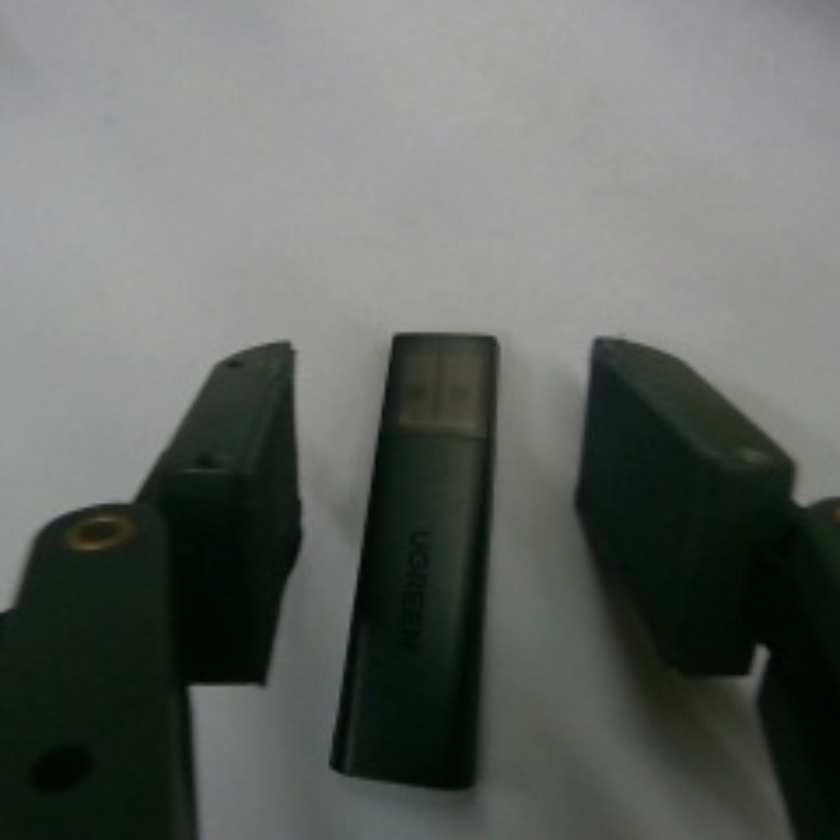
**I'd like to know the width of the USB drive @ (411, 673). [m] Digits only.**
0.016

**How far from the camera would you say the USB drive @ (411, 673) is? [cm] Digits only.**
9.6

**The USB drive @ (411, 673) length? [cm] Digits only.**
6.0

